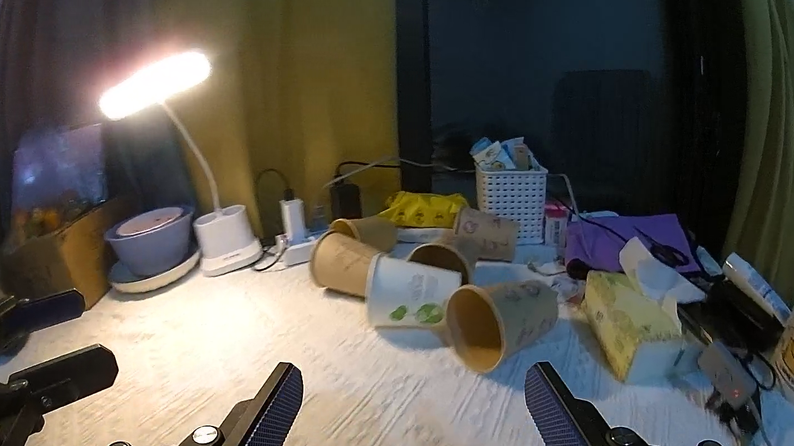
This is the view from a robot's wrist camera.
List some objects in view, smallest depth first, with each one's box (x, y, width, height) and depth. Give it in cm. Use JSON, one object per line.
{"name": "tissue box", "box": [583, 271, 100, 113], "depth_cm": 22.3}
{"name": "brown paper cup", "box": [446, 280, 112, 93], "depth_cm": 29.3}
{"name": "white paper cup", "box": [366, 255, 96, 74], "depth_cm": 30.5}
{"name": "brown paper cup", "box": [408, 231, 71, 53], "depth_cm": 33.8}
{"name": "black scissors", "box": [634, 226, 56, 43], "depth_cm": 37.0}
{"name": "brown paper cup", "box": [310, 231, 69, 67], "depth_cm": 37.2}
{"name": "purple pouch", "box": [564, 214, 137, 60], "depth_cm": 42.2}
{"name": "brown paper cup", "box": [454, 207, 65, 54], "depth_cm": 43.0}
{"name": "brown paper cup", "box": [330, 216, 68, 36], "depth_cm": 46.8}
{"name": "white plastic basket", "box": [476, 165, 71, 80], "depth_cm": 47.2}
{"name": "white power strip", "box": [281, 237, 36, 30], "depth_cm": 48.3}
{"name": "white desk lamp", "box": [99, 51, 163, 225], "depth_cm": 49.1}
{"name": "yellow plastic package", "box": [379, 191, 89, 37], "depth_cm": 51.0}

